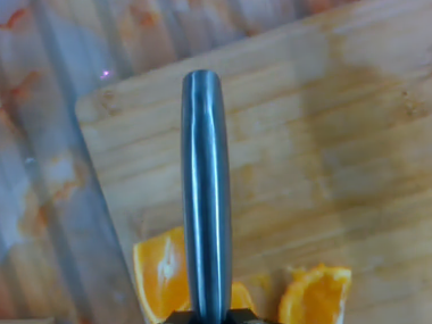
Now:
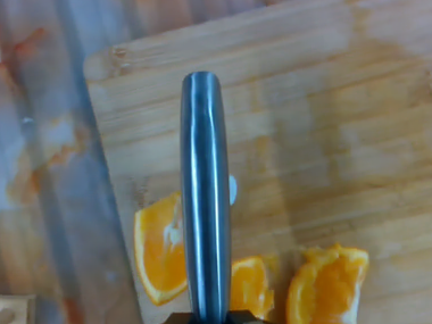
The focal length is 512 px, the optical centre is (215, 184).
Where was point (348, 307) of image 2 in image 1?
[333, 322]
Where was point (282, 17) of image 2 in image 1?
[260, 48]
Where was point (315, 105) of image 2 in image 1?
[296, 131]
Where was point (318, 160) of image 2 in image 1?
[302, 184]
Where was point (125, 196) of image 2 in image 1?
[124, 228]
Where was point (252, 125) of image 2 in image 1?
[238, 154]
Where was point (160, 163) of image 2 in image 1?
[154, 195]
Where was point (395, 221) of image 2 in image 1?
[377, 236]
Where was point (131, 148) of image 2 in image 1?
[126, 183]
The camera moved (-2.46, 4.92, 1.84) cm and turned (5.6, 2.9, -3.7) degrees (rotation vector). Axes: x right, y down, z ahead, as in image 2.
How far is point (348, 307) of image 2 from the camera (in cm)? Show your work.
In image 1: (333, 322)
Lens distortion: small
Without the rotation = (333, 322) rotated by (-5.6, -2.9, 3.7) degrees = (298, 382)
Disparity in y = 382 - 307 = 75 px
Pixels from centre = 382 - 184 = 198 px
Depth = (focal length · move down - pixels from centre · move ahead) / disparity = (512 · 4.92 - 198 · 1.84) / 75 = (2519.04 - 364.32) / 75 = 2154.72 / 75 = 28.7 cm
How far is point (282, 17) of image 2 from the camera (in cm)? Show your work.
In image 1: (260, 48)
Lens distortion: small
Without the rotation = (260, 48) rotated by (-5.6, -2.9, 3.7) degrees = (240, 103)
Disparity in y = 103 - 17 = 86 px
Pixels from centre = 103 - 184 = -81 px
Depth = (focal length · move down - pixels from centre · move ahead) / disparity = (512 · 4.92 - (-81) · 1.84) / 86 = (2519.04 - (-149.04)) / 86 = 2668.08 / 86 = 31.0 cm
